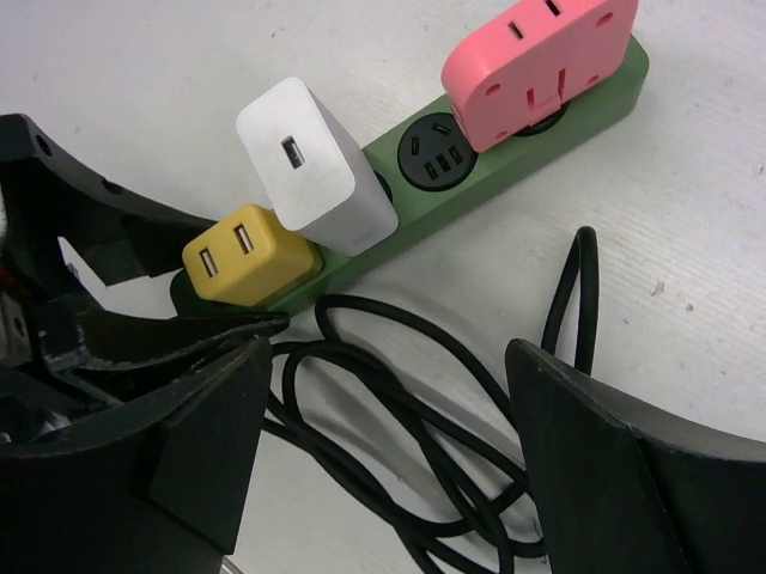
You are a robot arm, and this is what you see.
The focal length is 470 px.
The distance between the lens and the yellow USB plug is 18.2 cm.
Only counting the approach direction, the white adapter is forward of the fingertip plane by 4.7 cm.
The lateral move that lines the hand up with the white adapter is 2.2 cm to the left.
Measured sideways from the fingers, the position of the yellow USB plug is 5.5 cm to the left.
